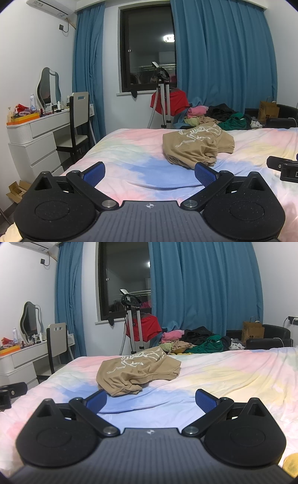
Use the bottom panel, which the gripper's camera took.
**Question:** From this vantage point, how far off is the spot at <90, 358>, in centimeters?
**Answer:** Its depth is about 72.4 centimeters.

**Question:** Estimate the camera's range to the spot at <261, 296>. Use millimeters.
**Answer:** Depth: 1337 millimeters.

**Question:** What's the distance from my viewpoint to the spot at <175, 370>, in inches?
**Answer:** That's 19.0 inches.

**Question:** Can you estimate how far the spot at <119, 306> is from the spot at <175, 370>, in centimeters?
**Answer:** Best guess: 155.6 centimeters.

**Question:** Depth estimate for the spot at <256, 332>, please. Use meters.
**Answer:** 1.265 meters from the camera.

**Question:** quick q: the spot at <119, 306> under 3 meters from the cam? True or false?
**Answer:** true

